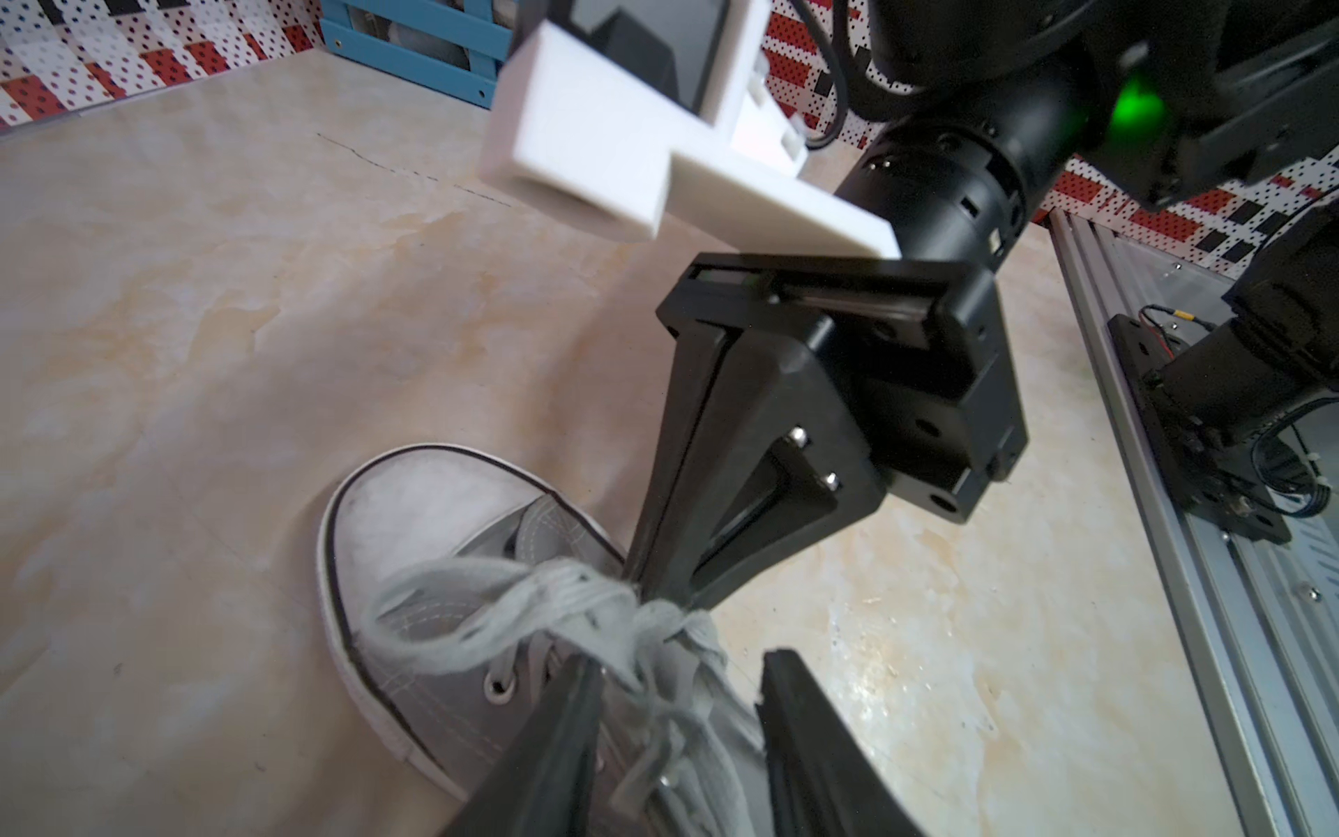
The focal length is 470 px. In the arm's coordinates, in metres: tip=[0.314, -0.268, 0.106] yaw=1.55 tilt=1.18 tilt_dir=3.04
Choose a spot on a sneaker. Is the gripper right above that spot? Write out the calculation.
Sneaker: pixel (476, 521)
Going straight down, the gripper lands at: (626, 747)
Gap right in the picture ≈ -0.060 m
Gap up in the picture ≈ 0.055 m
Picture right, in the arm's axes = (cos(yaw), sin(yaw)) = (cos(1.55), sin(1.55)) = (0.021, 1.000)
Picture up, in the arm's axes = (-sin(yaw), cos(yaw)) = (-1.000, 0.021)
Move = gap right × picture right + gap up × picture up = -0.060 × (0.021, 1.000) + 0.055 × (-1.000, 0.021) = (-0.056, -0.059) m
Goal = tip + move = (0.314, -0.268) + (-0.056, -0.059) = (0.258, -0.327) m
Length of the move = √((-0.056)² + (-0.059)²) = 0.081 m
Lined up (within 0.02 m)? 0.081 ≥ 0.02, so no
